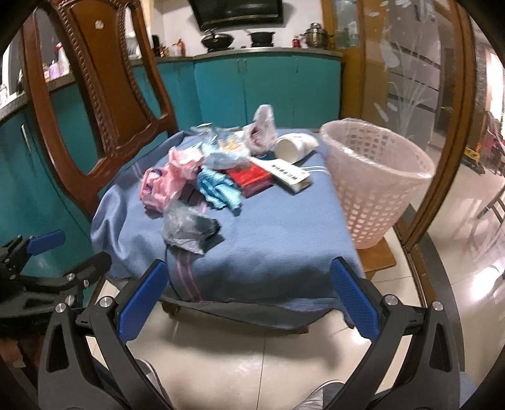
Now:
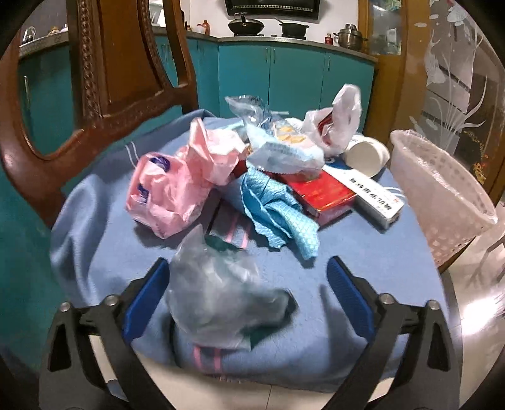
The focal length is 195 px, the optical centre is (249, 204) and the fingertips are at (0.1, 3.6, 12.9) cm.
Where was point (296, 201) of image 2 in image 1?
[233, 183]
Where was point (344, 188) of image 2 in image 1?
[264, 171]
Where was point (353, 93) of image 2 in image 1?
[266, 109]
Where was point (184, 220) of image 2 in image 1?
[171, 198]
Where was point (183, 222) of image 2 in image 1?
[170, 200]
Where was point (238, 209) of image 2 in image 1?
[198, 190]
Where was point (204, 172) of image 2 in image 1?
[178, 174]
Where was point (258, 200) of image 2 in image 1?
[210, 185]
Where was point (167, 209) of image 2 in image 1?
[162, 195]
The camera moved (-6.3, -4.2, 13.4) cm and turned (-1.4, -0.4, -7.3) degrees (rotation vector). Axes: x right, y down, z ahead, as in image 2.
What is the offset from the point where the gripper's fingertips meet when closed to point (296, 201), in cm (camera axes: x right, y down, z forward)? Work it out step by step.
Match in image 1: (233, 183)
Lens distortion: small
With the camera's turn undone = (233, 183) rotated by (1.4, 0.4, 7.3) degrees = (237, 176)
Parallax in x = 237 − 296 = -59 px
Pixels from centre = 237 − 249 = -12 px
Depth = (focal length × move right − pixels from centre × move ahead) / parallax = (195 × (-6.3) − (-12) × 13.4) / (-59) = (-1228.5 − (-160.8)) / (-59) = -1067.7 / (-59) = 18.1 cm
Right of the camera = (x − centre x) × depth / focal length = (296 − 249) × 18.1 / 195 = 4.4 cm
Down from the camera = (y − centre y) × depth / focal length = (201 − 204) × 18.1 / 195 = -0.3 cm
Offset = (right, down, depth) − fingertips = (4.4, -0.3, 18.1) − (0.1, 3.6, 12.9) = (4.3, -3.9, 5.2) cm
Would the fingertips close on that exact spot? no
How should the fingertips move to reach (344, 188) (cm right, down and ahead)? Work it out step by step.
Match in image 1: (264, 171)
Lens distortion: too large to triangulate
Depth ≈ 18.2 cm
Right of the camera ≈ 9.7 cm
Down from the camera ≈ -1.6 cm
Offset = (right, down, depth) − fingertips = (9.7, -1.6, 18.2) − (0.1, 3.6, 12.9) = (9.6, -5.2, 5.3) cm
Would the fingertips close on that exact spot? no
